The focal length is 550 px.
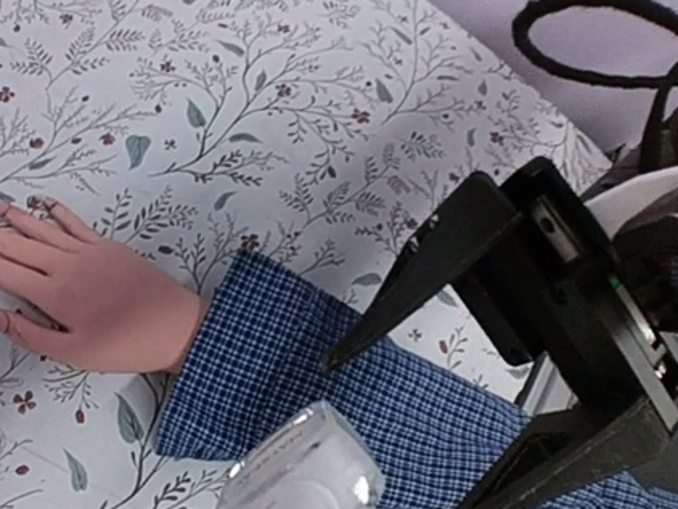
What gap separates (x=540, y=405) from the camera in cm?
42.4

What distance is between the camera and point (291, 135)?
0.455 m

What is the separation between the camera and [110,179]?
37.4cm

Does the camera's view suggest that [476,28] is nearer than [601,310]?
No

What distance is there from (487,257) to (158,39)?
0.384 metres

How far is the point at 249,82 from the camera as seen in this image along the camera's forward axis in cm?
46.7

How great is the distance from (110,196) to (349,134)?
0.217 m

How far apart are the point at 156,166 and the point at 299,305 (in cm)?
16.5

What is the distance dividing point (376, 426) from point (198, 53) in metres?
0.353

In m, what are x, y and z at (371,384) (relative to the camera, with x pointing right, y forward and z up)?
(0.020, 0.325, -0.078)

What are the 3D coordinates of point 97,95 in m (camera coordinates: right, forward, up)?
(-0.194, 0.402, 0.131)

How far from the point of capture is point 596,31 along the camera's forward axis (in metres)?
0.598

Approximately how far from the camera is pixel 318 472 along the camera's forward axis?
0.103m

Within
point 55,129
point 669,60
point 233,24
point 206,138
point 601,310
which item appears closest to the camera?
point 601,310

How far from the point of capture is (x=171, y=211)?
1.248 feet

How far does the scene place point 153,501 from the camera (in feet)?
0.945

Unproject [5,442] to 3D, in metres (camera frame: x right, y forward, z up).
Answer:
(-0.196, 0.268, -0.111)

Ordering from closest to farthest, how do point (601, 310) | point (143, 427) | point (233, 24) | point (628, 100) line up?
point (601, 310)
point (143, 427)
point (233, 24)
point (628, 100)

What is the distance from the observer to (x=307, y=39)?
1.722 feet

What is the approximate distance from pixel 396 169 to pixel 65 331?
30.9cm

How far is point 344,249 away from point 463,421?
15.8 cm

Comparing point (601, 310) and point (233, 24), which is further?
point (233, 24)

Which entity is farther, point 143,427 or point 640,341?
point 143,427
